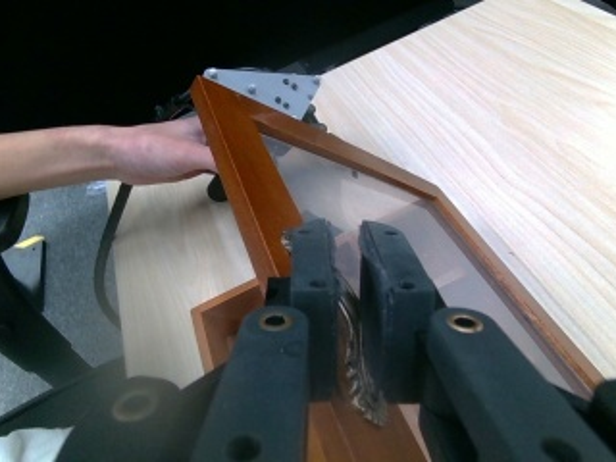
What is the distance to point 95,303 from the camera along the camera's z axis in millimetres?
1295

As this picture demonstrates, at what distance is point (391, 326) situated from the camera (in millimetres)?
79

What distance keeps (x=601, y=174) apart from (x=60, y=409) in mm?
619

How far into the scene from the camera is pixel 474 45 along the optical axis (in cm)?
49.5

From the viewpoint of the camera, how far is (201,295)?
376 mm

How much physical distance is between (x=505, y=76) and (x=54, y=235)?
1.58m

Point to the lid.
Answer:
(353, 181)

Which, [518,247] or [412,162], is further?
[412,162]

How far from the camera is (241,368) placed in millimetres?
61

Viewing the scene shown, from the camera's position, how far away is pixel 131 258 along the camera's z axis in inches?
16.64

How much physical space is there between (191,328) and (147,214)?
0.16 meters

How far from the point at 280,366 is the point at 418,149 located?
1.279 feet

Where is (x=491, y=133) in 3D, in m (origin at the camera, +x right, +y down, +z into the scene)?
(0.179, -0.095, 0.407)

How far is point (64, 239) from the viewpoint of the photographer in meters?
1.50

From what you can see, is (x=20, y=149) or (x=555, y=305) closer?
(x=555, y=305)

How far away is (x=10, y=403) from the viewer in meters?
1.15

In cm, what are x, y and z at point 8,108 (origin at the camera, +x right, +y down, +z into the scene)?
(-48.9, -20.0, 67.7)

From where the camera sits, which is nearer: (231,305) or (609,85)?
(231,305)
